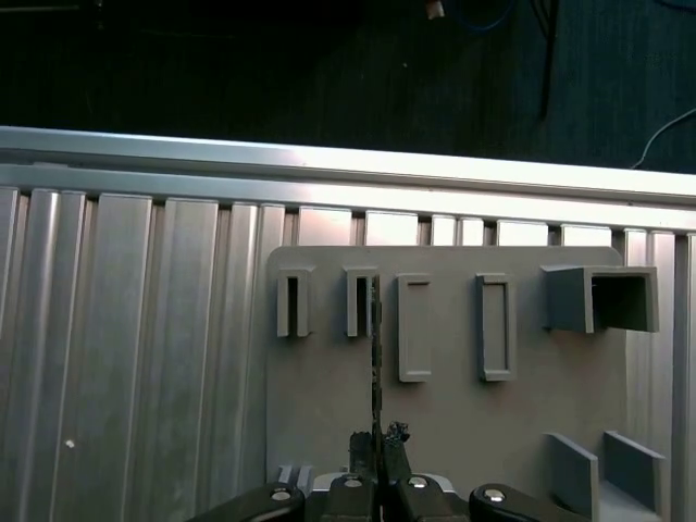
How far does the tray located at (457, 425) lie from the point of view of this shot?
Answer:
The depth is 242 millimeters.
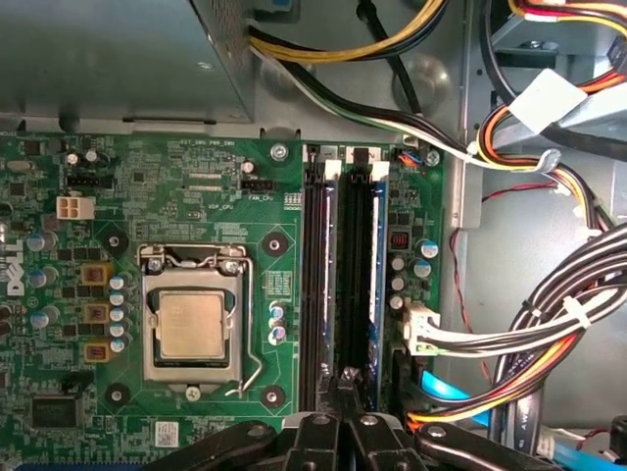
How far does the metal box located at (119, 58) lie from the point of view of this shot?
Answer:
The depth is 109 millimeters.
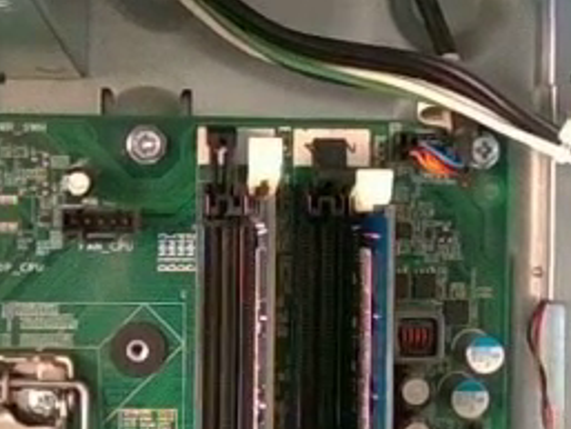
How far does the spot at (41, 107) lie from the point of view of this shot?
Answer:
The depth is 188 millimeters.
